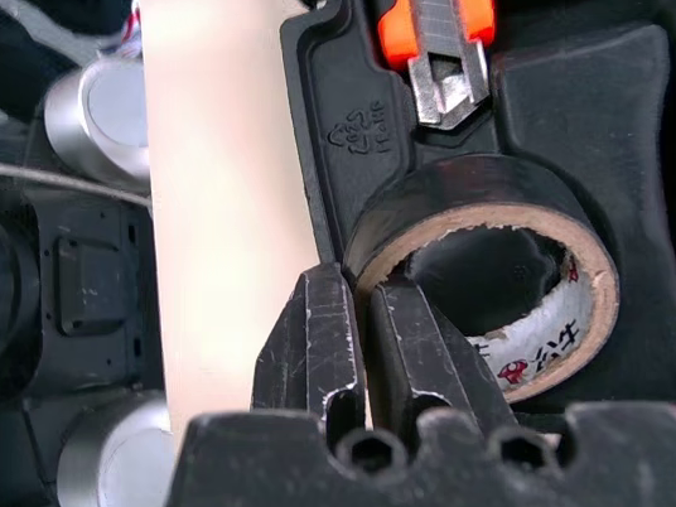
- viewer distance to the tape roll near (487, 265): 113 millimeters
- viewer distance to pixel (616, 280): 88 millimeters
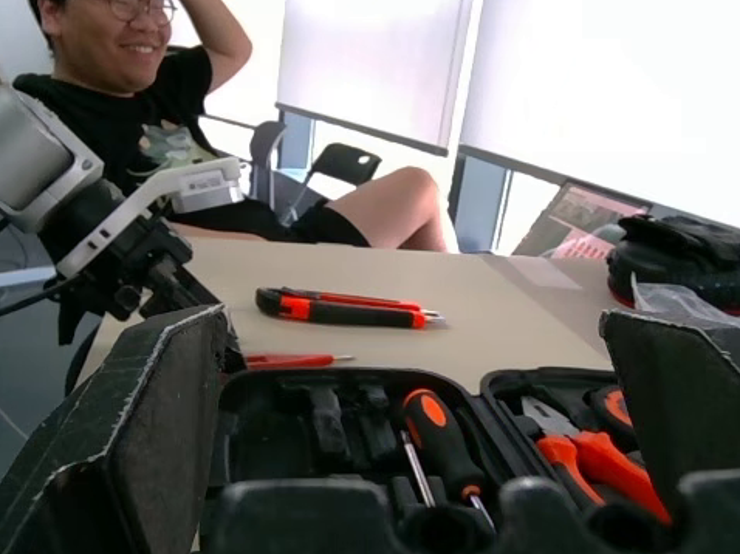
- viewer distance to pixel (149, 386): 68 millimeters
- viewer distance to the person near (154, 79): 993 millimeters
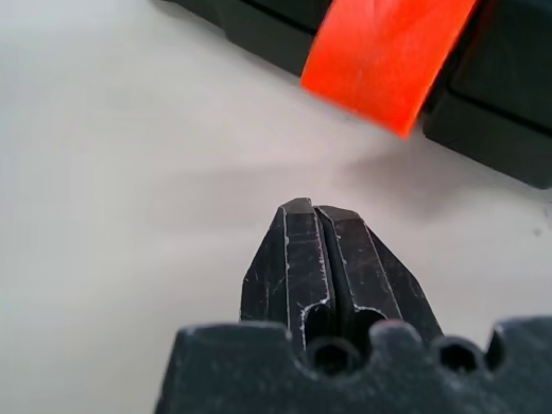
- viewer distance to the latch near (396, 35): 82 millimeters
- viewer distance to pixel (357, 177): 124 millimeters
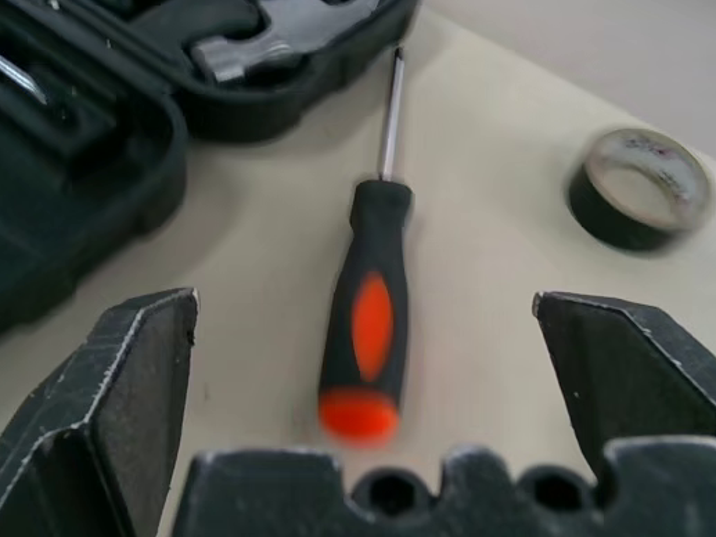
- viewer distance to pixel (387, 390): 152 millimeters
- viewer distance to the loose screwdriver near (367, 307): 164 millimeters
